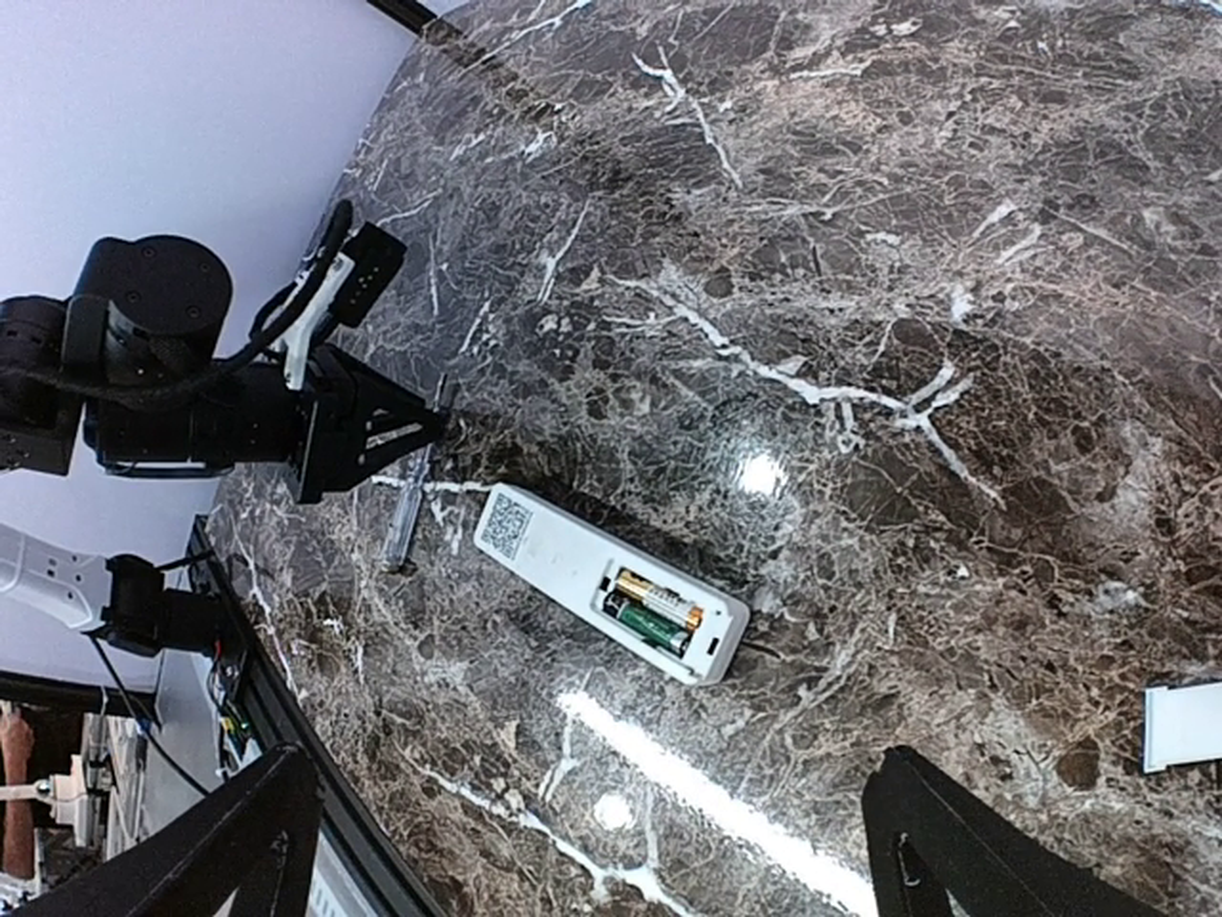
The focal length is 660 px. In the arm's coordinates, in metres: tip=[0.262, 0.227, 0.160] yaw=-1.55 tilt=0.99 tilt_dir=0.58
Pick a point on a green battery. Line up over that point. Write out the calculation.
Green battery: at (659, 631)
Where the gripper would land: (867, 719)
Gap right in the picture ≈ -0.075 m
Gap up in the picture ≈ 0.039 m
Picture right, in the arm's axes = (cos(yaw), sin(yaw)) = (cos(-1.55), sin(-1.55)) = (0.021, -1.000)
Picture up, in the arm's axes = (-sin(yaw), cos(yaw)) = (1.000, 0.021)
Move = gap right * picture right + gap up * picture up = -0.075 * (0.021, -1.000) + 0.039 * (1.000, 0.021) = (0.037, 0.076) m
Goal = tip + move = (0.262, 0.227) + (0.037, 0.076) = (0.299, 0.303) m
Length of the move = sqrt(0.037^2 + 0.076^2) = 0.085 m
Lined up already (within 0.02 m)? 0.085 >= 0.02, so no
